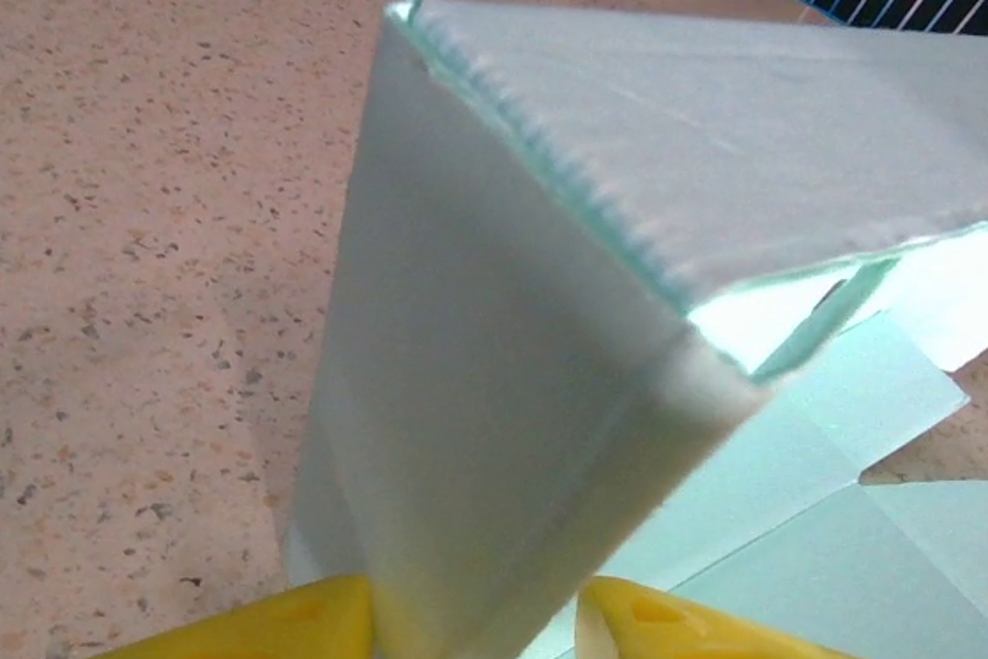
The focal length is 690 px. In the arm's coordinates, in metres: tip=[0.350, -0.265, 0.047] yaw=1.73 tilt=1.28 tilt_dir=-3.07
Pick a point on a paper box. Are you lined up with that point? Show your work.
Paper box: at (499, 378)
Where the gripper would land if lowered straight down: (474, 612)
Offset right in the image ≈ -0.011 m (measured in the arm's xy plane; from this camera angle, the point appears right of the landing spot)
Offset up in the image ≈ -0.002 m
Image right, in the arm's axes = (cos(yaw), sin(yaw)) = (cos(1.73), sin(1.73)) = (-0.159, 0.987)
Image up, in the arm's axes = (-sin(yaw), cos(yaw)) = (-0.987, -0.159)
Move = offset right * image right + offset up * image up = -0.011 * (-0.159, 0.987) + (-0.002) * (-0.987, -0.159) = (0.004, -0.011) m
Goal = tip + move = (0.350, -0.265) + (0.004, -0.011) = (0.354, -0.276) m
Length of the move = sqrt(0.004^2 + (-0.011)^2) = 0.012 m
Lined up (within 0.02 m)? 0.012 < 0.02, so yes
